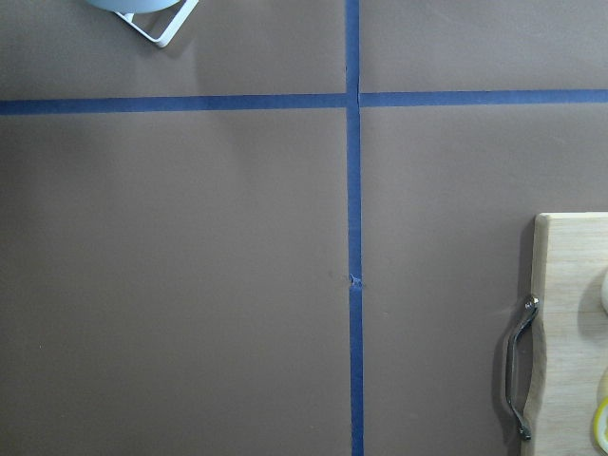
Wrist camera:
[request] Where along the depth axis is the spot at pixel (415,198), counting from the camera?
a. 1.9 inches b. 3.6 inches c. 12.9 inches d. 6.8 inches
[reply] c.
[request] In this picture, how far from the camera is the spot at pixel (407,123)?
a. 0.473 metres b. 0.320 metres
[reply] b.
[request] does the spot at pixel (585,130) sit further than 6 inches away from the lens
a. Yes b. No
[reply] a.
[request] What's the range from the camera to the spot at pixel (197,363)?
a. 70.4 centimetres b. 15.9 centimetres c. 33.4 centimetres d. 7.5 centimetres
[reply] c.
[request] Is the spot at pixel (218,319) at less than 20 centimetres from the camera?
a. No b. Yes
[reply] a.
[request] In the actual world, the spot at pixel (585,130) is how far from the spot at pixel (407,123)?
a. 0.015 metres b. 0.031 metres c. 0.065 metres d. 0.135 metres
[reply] d.
